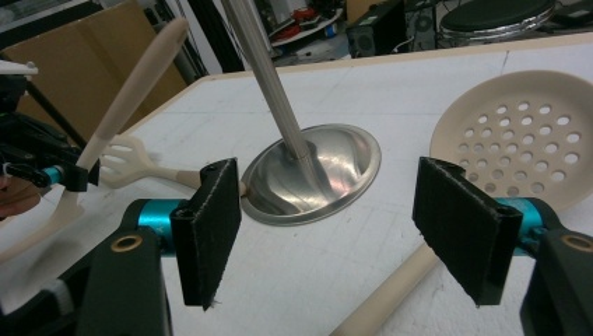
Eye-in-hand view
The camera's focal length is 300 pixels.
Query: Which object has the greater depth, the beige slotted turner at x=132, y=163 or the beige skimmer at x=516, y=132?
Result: the beige slotted turner
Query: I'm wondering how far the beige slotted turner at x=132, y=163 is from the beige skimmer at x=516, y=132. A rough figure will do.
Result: around 443 millimetres
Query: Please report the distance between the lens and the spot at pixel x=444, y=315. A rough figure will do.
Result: around 161 millimetres
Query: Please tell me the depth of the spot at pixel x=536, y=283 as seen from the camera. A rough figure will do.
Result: around 64 millimetres
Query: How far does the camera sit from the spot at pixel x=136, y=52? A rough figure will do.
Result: around 1886 millimetres
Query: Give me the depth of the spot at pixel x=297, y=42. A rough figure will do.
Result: around 2923 millimetres
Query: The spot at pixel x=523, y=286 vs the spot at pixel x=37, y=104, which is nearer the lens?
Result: the spot at pixel x=523, y=286
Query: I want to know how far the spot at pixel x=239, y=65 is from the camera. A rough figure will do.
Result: around 1579 millimetres
